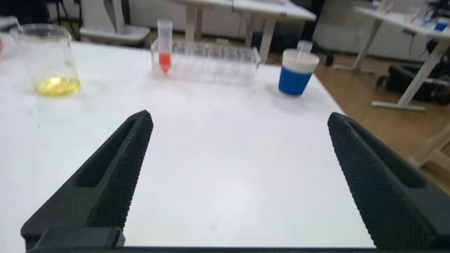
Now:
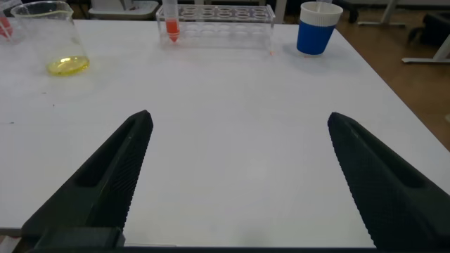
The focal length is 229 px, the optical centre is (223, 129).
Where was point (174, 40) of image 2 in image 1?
[165, 71]
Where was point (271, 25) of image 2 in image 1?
[256, 66]
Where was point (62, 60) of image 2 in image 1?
[51, 80]
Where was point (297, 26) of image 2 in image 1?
[279, 68]
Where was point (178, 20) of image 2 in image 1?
[171, 54]
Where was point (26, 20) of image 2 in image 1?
[24, 42]
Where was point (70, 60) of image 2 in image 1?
[60, 80]
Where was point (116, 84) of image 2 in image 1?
[105, 109]
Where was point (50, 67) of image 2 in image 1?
[38, 87]
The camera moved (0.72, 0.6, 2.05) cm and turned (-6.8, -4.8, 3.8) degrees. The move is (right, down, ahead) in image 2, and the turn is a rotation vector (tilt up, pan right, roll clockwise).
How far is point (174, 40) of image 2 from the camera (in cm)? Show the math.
Match in image 1: (165, 71)
Lens distortion: small
Without the rotation = (165, 71) rotated by (6.8, 4.8, -3.8) degrees = (179, 46)
Parallax in y = 46 − 40 = 6 px, too small to triangulate
Depth ≈ 50.0 cm
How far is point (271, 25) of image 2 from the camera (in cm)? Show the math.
Match in image 1: (256, 66)
Lens distortion: small
Without the rotation = (256, 66) rotated by (6.8, 4.8, -3.8) degrees = (272, 32)
Parallax in y = 32 − 25 = 7 px, too small to triangulate
Depth ≈ 47.1 cm
